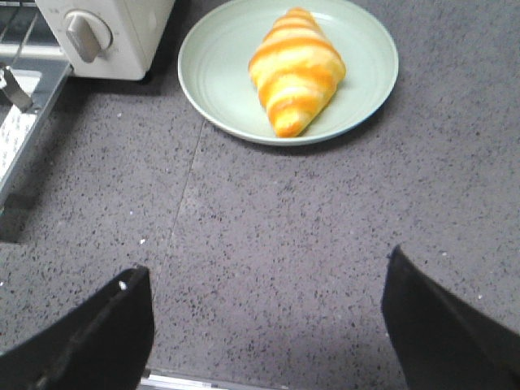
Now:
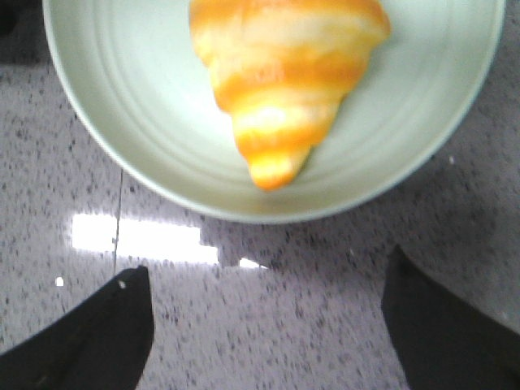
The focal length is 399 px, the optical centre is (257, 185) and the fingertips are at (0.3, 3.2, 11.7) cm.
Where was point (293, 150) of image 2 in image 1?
[299, 109]
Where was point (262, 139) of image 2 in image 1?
[284, 102]
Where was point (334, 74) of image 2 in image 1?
[320, 77]
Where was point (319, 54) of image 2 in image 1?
[313, 64]
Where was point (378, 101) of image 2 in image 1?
[344, 111]
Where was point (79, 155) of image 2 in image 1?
[173, 134]
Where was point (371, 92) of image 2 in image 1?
[340, 106]
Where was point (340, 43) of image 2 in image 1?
[323, 61]
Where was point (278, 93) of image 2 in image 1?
[292, 81]
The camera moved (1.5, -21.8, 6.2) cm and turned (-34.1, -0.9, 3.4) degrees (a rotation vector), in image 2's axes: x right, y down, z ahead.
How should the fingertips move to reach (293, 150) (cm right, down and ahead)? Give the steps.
In image 1: (299, 109)
Lens distortion: small
With the camera's turn undone = (299, 109) rotated by (34.1, 0.9, -3.4) degrees = (308, -217)
Disparity in y = -217 - 150 = -367 px
Pixels from centre = -217 - 185 = -402 px
Depth = (focal length * move down - pixels from centre * move ahead) / disparity = (399 * (-21.8) - (-402) * 6.2) / (-367) = (-8698.2 - (-2492.4)) / (-367) = -6205.8 / (-367) = 16.9 cm
Right of the camera = (x - centre x) * depth / focal length = (293 - 257) * 16.9 / 399 = 1.5 cm
Down from the camera = (y - centre y) * depth / focal length = (150 - 185) * 16.9 / 399 = -1.5 cm
Offset = (right, down, depth) - fingertips = (1.5, -1.5, 16.9) - (0.3, 3.2, 11.7) = (1.2, -4.7, 5.2) cm
Between the fingers? no
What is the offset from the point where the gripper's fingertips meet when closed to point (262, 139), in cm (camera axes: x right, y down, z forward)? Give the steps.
In image 1: (284, 102)
Lens distortion: small
With the camera's turn undone = (284, 102) rotated by (34.1, 0.9, -3.4) degrees = (287, -229)
Disparity in y = -229 - 139 = -368 px
Pixels from centre = -229 - 185 = -414 px
Depth = (focal length * move down - pixels from centre * move ahead) / disparity = (399 * (-21.8) - (-414) * 6.2) / (-368) = (-8698.2 - (-2566.8)) / (-368) = -6131.4 / (-368) = 16.7 cm
Right of the camera = (x - centre x) * depth / focal length = (262 - 257) * 16.7 / 399 = 0.2 cm
Down from the camera = (y - centre y) * depth / focal length = (139 - 185) * 16.7 / 399 = -1.9 cm
Offset = (right, down, depth) - fingertips = (0.2, -1.9, 16.7) - (0.3, 3.2, 11.7) = (-0.1, -5.1, 5.0) cm
Between the fingers? no
